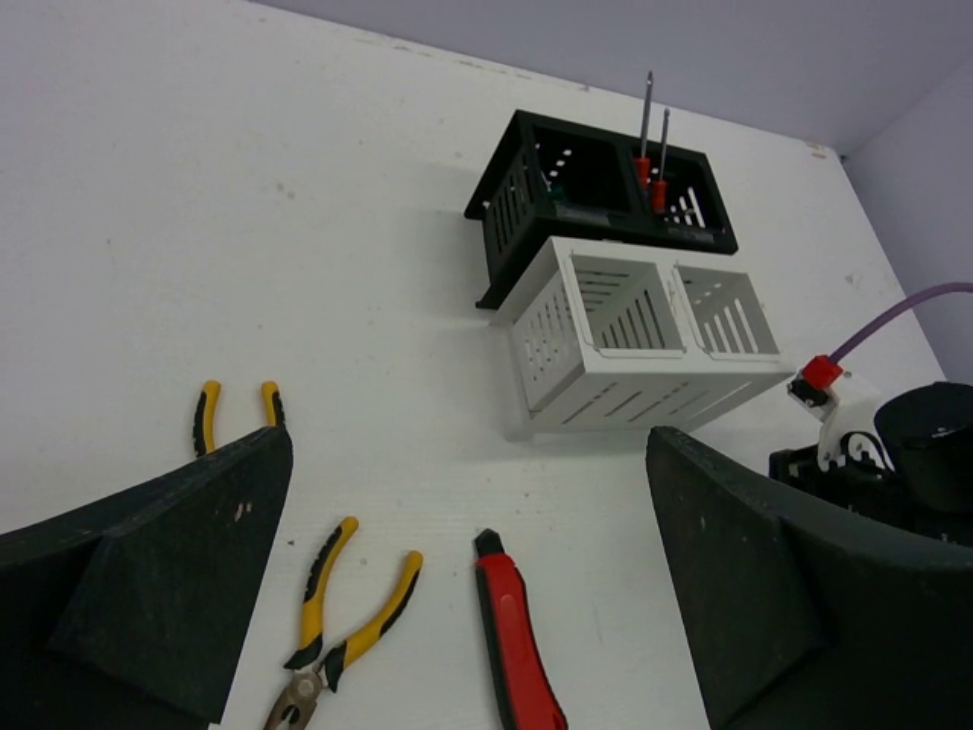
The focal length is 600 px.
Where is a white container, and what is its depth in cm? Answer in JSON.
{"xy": [640, 338], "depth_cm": 43.3}
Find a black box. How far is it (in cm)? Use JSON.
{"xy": [558, 178], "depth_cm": 50.2}
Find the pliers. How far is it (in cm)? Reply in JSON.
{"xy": [295, 706], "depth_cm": 34.3}
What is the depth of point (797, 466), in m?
0.418
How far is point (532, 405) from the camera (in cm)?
44.5
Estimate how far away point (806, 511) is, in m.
0.089
